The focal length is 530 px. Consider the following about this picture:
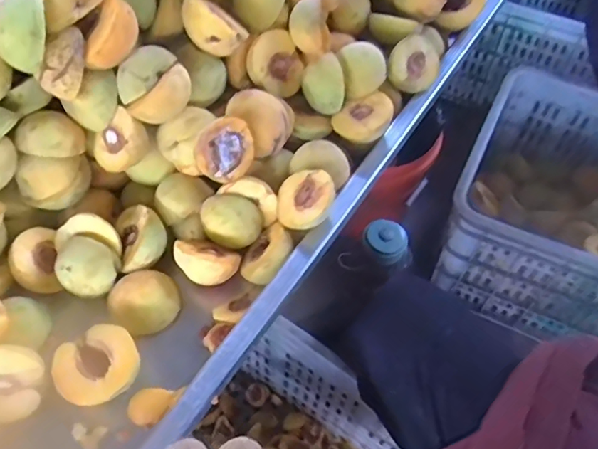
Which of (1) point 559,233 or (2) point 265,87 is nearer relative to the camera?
(2) point 265,87

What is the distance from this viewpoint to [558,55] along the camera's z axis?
1158mm

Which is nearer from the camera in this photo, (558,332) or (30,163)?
(30,163)

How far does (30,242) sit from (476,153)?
64.3 centimetres

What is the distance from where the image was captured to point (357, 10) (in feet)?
2.042

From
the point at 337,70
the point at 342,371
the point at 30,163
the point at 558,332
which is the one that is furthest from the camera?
the point at 558,332

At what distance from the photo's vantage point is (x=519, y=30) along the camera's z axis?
3.721 feet

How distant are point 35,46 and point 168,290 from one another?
24.3 centimetres

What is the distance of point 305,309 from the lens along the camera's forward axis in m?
0.800

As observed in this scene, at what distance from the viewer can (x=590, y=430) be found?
419mm

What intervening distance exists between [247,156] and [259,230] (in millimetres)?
78

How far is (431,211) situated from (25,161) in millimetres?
811

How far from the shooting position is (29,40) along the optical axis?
431 millimetres

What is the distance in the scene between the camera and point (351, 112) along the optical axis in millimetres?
576

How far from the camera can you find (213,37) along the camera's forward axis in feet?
1.700

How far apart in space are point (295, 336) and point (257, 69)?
32.1cm

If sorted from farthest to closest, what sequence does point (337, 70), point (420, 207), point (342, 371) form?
point (420, 207) → point (342, 371) → point (337, 70)

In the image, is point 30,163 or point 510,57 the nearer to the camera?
point 30,163

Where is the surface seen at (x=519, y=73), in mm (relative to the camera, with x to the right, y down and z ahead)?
(397, -272, 951)

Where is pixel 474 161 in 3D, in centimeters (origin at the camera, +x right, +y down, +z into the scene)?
(27.7, -9.9, 83.3)

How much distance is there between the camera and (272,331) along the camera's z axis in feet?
2.247

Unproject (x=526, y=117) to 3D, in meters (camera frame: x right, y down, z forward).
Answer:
(0.455, -0.215, 1.055)

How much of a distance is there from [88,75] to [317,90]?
0.751 ft
